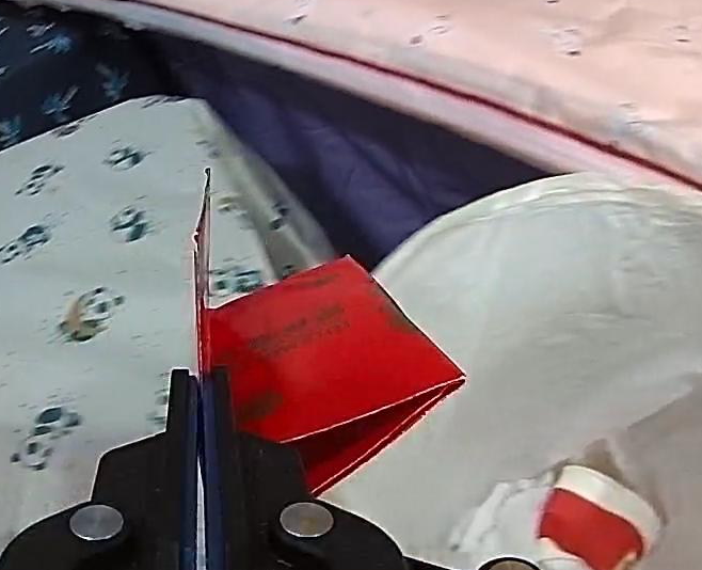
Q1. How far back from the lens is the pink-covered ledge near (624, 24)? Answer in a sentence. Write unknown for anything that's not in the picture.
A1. It's 37.7 centimetres away.

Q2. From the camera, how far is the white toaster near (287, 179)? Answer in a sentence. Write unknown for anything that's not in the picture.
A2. unknown

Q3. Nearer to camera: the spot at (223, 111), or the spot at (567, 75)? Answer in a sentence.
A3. The spot at (567, 75) sits closer.

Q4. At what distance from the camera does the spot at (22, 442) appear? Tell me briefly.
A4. Roughly 26.9 centimetres from the viewpoint.

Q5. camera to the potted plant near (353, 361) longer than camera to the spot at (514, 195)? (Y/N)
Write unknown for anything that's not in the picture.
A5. unknown

